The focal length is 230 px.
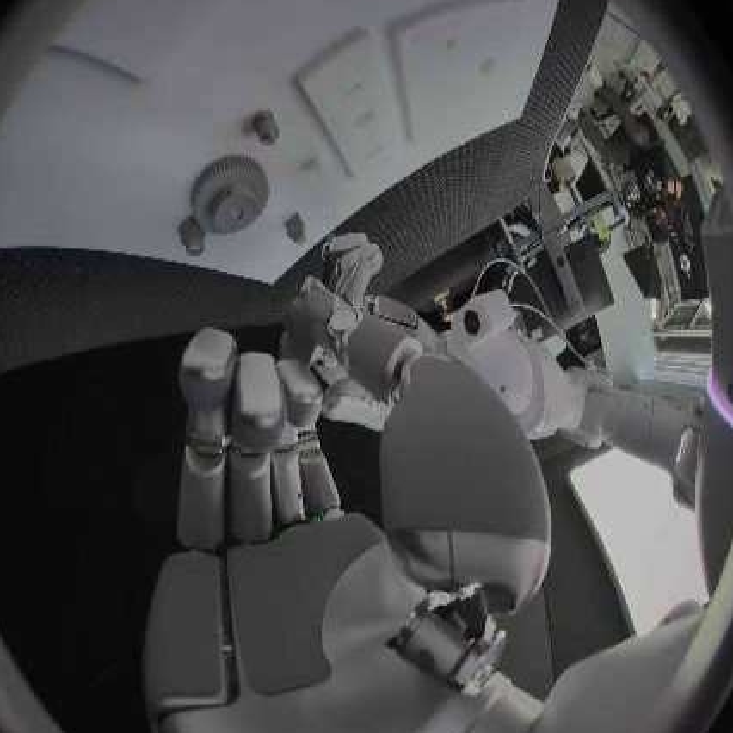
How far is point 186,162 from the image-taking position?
0.323 ft

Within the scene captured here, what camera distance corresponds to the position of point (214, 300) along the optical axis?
10.08 inches

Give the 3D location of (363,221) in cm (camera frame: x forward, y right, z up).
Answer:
(29.7, -0.1, 16.0)

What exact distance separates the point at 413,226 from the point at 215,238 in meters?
0.324

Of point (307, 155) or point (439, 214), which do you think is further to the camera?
point (439, 214)

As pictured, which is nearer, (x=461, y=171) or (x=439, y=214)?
(x=461, y=171)

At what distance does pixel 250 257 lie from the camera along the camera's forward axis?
23.0 centimetres

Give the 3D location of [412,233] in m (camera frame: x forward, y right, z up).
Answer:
(0.405, 0.087, 0.199)

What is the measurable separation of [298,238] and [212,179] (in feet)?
0.347

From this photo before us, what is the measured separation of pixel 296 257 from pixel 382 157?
15.1cm

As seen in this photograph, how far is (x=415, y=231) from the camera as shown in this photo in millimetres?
407

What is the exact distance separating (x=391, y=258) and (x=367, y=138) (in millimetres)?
321

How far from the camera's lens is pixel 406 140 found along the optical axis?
7.23 inches

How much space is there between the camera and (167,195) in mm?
106

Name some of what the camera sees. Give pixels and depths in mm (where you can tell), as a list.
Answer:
- small peg (264,124)
- round gear (229,193): 127 mm
- black table (59,367)

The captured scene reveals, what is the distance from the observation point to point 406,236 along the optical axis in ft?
1.342

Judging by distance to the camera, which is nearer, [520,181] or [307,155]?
[307,155]

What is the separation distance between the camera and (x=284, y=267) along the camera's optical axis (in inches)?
11.62
